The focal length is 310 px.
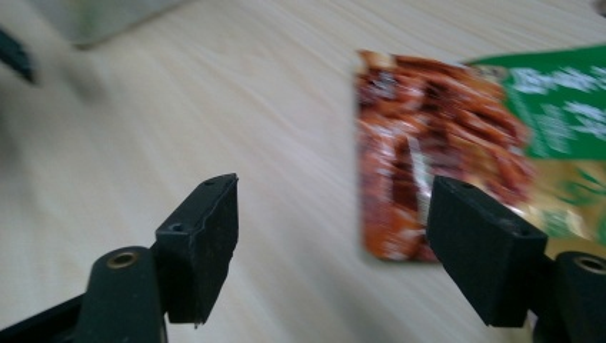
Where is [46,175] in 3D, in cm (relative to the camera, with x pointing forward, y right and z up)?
(21.5, -17.9, -0.2)

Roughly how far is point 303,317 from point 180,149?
13.8 centimetres

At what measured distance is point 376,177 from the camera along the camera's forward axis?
184mm

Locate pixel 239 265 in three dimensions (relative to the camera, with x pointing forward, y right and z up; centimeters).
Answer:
(17.0, -3.4, -5.1)

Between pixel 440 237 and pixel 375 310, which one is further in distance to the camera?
pixel 375 310

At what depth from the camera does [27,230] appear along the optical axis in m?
0.19

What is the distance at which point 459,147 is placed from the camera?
7.26 inches

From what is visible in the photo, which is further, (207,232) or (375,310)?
(375,310)

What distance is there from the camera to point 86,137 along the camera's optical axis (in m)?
0.23

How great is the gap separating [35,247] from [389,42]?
0.29m

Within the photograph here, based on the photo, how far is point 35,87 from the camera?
0.873 ft

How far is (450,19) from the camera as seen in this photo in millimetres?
268

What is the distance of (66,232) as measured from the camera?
0.623 feet

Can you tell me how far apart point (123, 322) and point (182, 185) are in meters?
0.16

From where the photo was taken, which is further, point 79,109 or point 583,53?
point 79,109

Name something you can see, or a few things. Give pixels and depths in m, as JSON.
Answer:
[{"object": "red packet", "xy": [429, 165], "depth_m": 0.181}]

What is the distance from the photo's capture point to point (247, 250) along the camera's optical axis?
0.17 meters

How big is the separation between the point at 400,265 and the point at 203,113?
17.1 centimetres
